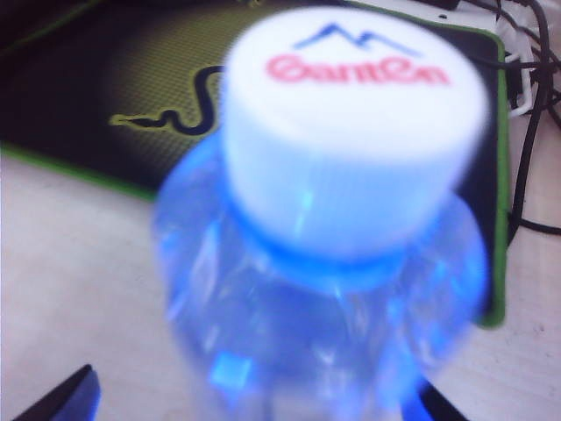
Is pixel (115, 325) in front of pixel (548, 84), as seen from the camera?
Yep
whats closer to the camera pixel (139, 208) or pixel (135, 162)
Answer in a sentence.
The closer one is pixel (135, 162).
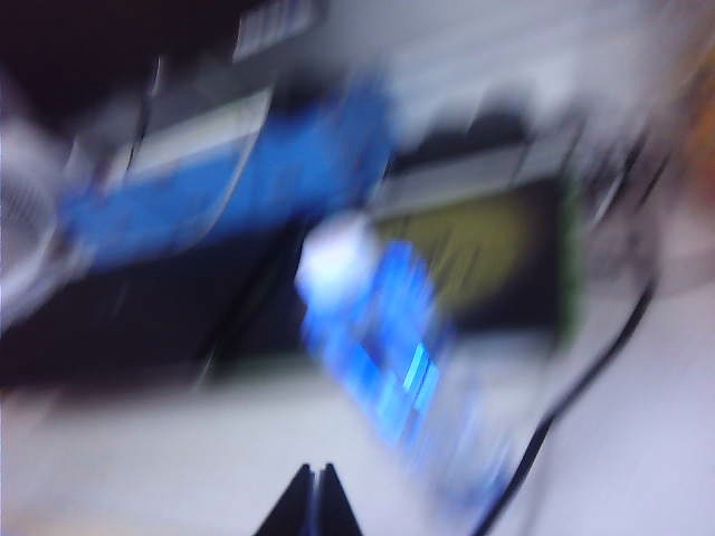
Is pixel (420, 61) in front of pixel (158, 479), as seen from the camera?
Nope
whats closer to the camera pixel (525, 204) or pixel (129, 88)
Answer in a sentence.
The closer one is pixel (525, 204).
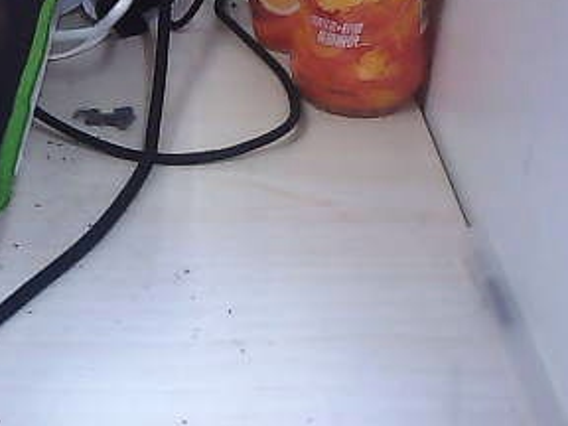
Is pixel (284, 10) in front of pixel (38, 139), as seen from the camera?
Nope
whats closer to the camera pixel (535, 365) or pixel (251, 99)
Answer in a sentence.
The closer one is pixel (535, 365).
